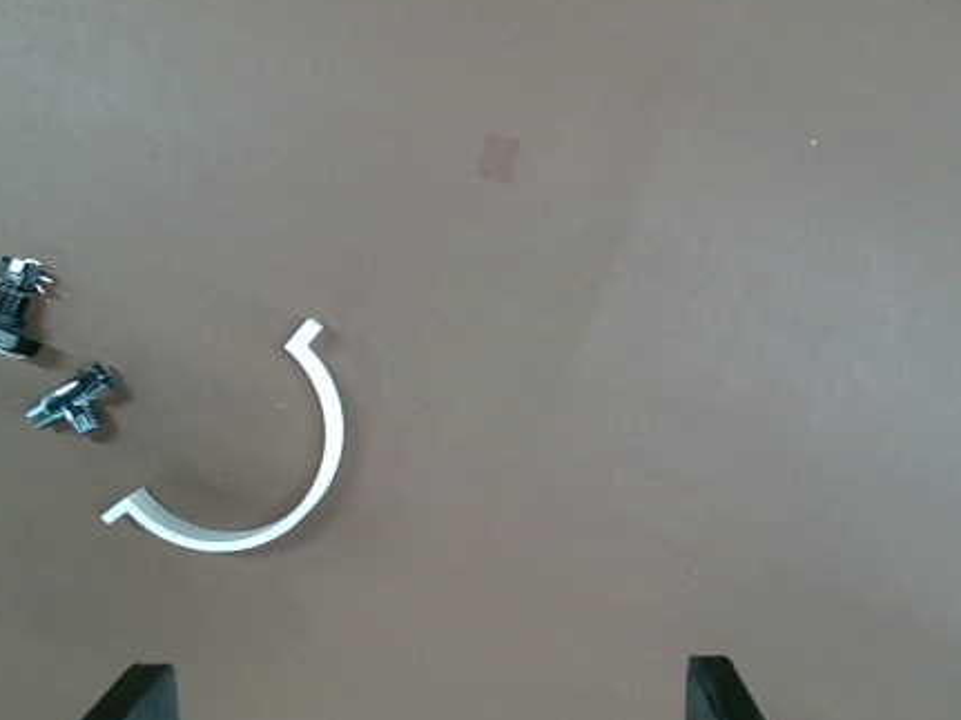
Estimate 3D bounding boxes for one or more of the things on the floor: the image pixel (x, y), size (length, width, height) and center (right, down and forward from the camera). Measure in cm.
white curved plastic part: [141, 504]; [19.0, 9.4, 1.8]; [-15.1, 7.2, 58.3] cm

